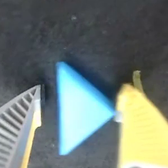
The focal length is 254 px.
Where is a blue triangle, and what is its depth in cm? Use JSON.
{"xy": [80, 110], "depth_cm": 11.3}
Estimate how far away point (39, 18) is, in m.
0.100
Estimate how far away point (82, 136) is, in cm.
11.8
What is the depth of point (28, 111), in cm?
10.2
